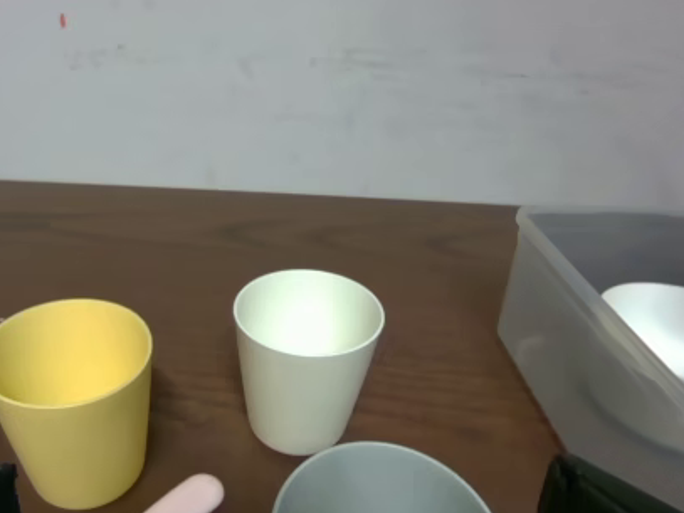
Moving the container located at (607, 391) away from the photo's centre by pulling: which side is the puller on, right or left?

right

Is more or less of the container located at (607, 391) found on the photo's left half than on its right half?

less

